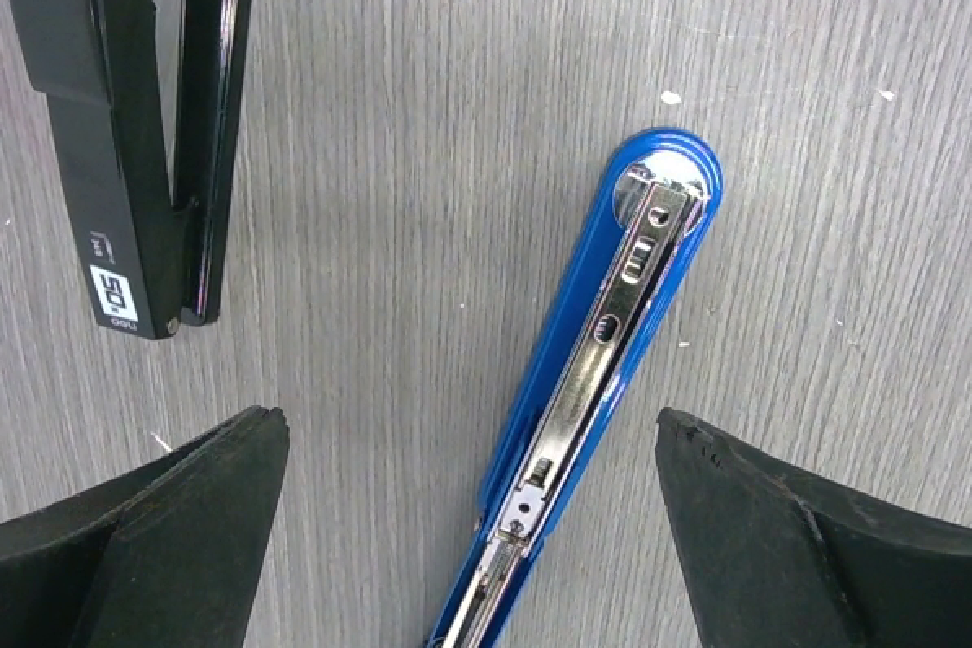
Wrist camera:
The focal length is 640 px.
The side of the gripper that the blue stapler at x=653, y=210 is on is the right.
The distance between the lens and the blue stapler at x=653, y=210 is 0.182 m.
